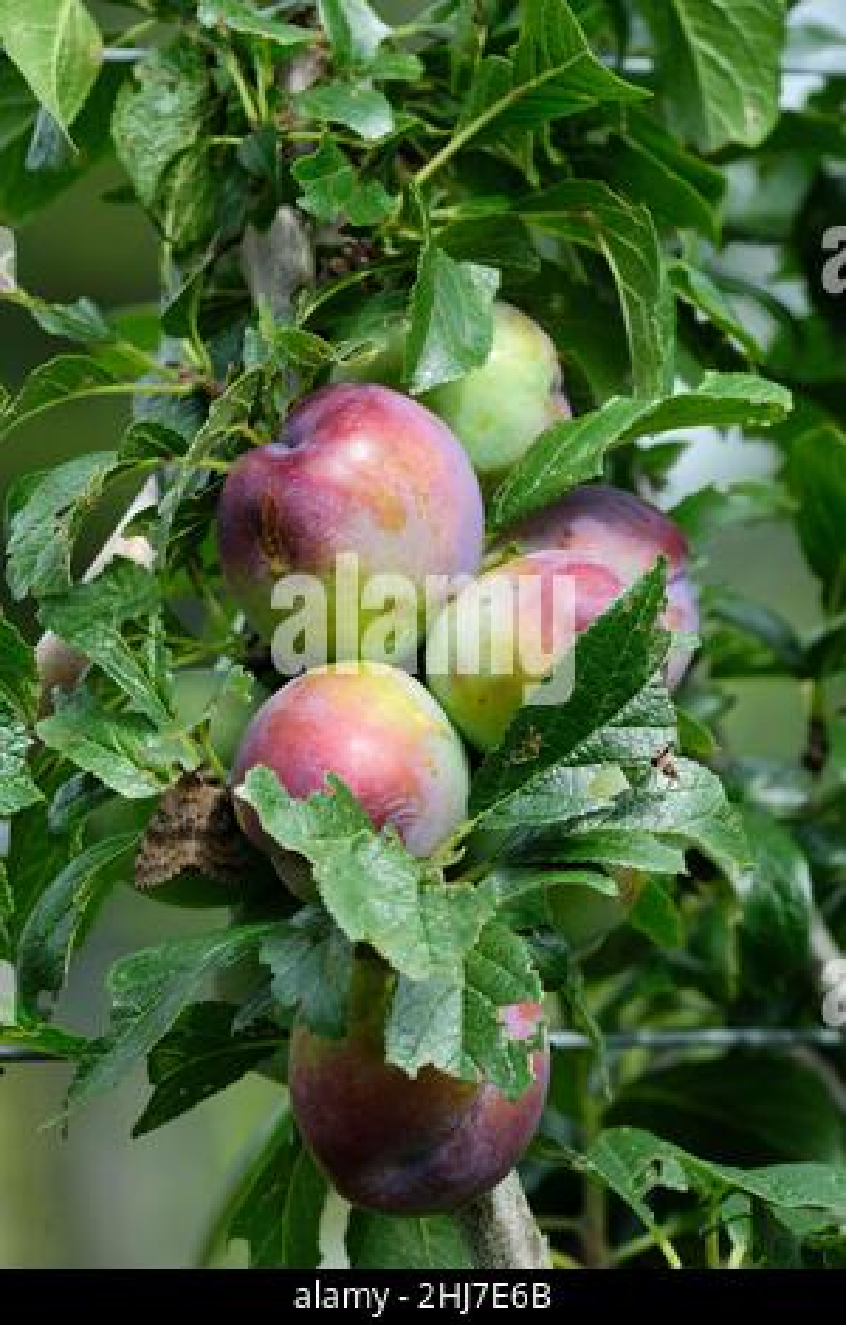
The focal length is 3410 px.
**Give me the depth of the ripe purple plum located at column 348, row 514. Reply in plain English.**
From the lens, the ripe purple plum located at column 348, row 514 is about 25.4 inches away.

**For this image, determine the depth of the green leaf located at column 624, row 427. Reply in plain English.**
Measured from the camera, the green leaf located at column 624, row 427 is 26.1 inches away.

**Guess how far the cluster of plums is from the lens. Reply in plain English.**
The cluster of plums is at a depth of 24.9 inches.

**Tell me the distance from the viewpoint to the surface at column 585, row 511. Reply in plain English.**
The distance from the camera to the surface at column 585, row 511 is 26.8 inches.

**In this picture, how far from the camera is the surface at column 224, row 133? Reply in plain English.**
Seen from the camera, the surface at column 224, row 133 lies at a depth of 29.3 inches.

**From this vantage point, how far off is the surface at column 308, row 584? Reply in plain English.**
The depth of the surface at column 308, row 584 is 25.4 inches.

